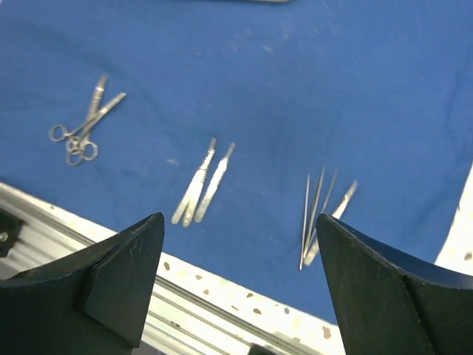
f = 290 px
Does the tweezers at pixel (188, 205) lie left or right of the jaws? Left.
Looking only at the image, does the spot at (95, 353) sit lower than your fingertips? Yes.
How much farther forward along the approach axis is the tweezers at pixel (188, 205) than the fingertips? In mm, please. It's 165 millimetres.
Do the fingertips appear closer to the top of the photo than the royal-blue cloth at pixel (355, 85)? No.
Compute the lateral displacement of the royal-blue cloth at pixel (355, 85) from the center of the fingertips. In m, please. Around 0.155 metres to the right.
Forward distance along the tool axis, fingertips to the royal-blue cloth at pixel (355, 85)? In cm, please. About 27.0 centimetres along the axis.
